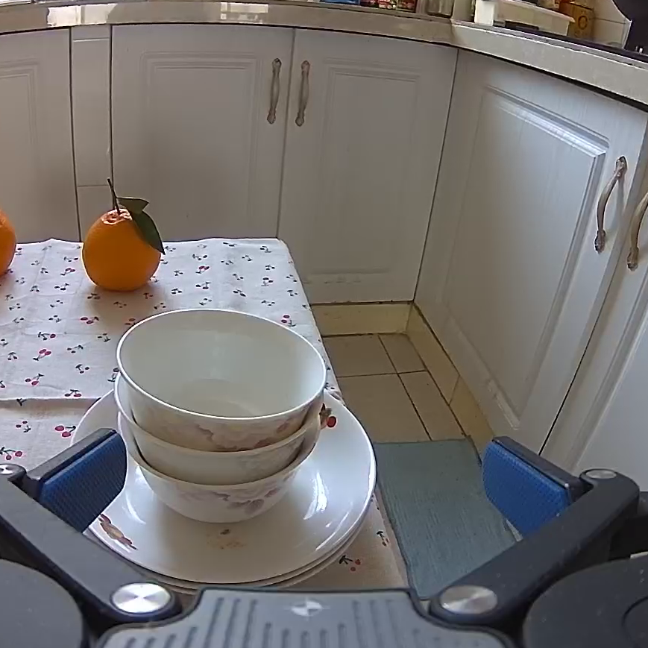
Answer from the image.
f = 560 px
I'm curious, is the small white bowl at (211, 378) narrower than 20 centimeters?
Yes.
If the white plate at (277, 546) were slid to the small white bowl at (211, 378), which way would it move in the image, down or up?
Up.
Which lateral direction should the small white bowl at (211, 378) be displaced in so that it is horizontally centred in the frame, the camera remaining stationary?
Right.
